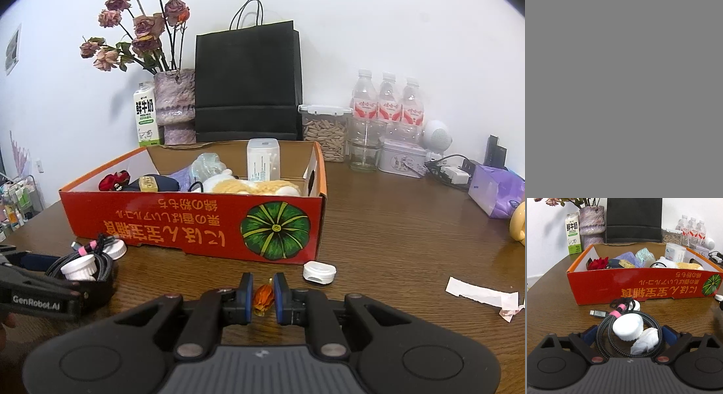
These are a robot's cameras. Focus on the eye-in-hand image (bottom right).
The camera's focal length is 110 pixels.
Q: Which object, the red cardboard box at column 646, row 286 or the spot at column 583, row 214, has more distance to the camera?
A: The spot at column 583, row 214, I'd say.
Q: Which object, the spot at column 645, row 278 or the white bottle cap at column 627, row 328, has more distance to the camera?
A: The spot at column 645, row 278, I'd say.
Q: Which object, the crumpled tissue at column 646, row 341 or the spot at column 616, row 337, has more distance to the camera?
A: The spot at column 616, row 337, I'd say.
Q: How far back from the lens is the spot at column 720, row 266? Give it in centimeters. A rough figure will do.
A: 43 cm, roughly.
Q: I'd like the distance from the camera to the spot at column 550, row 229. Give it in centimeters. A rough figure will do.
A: About 52 cm.
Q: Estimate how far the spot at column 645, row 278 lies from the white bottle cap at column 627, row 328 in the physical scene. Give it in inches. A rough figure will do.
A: It comes to 3 in.
